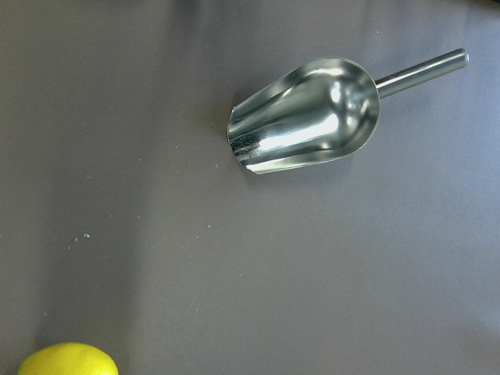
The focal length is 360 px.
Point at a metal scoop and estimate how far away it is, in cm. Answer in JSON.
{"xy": [315, 116], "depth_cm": 35.6}
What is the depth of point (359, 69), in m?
0.343
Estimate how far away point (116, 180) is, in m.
0.356
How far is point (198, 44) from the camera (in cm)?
36.3
